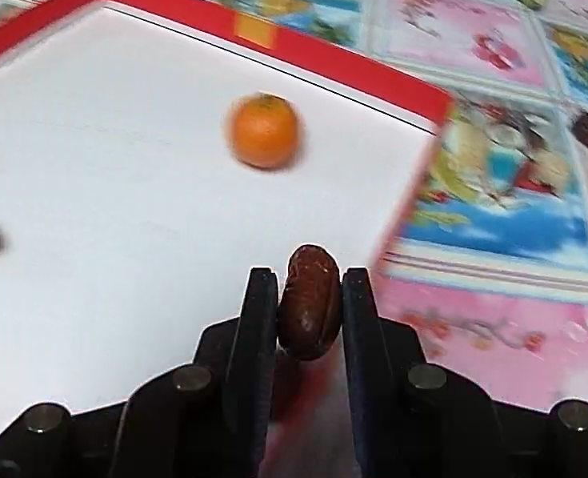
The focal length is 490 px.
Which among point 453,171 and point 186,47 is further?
point 186,47

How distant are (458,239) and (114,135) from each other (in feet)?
0.57

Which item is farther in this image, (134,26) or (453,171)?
(134,26)

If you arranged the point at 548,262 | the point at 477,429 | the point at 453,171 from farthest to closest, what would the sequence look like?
the point at 453,171 > the point at 548,262 > the point at 477,429

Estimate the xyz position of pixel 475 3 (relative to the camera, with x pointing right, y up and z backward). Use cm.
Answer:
(15.9, 20.0, -37.3)

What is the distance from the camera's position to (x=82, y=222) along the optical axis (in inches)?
7.89

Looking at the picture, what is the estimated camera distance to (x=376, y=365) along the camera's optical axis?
0.09 metres

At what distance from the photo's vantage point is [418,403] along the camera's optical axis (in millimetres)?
76

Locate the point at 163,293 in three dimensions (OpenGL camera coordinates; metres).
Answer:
(-0.050, -0.022, -0.187)

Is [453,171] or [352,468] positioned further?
[453,171]

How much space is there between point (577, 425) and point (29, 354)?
17.3cm

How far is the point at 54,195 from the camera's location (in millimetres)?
206

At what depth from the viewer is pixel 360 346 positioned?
92mm

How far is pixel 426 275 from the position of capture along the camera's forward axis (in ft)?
0.69

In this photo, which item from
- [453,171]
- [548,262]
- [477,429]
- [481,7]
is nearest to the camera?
[477,429]

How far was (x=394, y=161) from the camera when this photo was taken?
0.24m

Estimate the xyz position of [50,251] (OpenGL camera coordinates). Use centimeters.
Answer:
(-10.2, -0.8, -18.9)

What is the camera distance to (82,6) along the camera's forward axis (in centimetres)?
29.4

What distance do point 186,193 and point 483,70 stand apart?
222 mm

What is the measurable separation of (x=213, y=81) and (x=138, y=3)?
0.320 feet

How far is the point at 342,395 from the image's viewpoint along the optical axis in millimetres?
175

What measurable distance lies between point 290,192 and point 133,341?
0.10 metres

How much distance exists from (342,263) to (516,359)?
8.5 cm
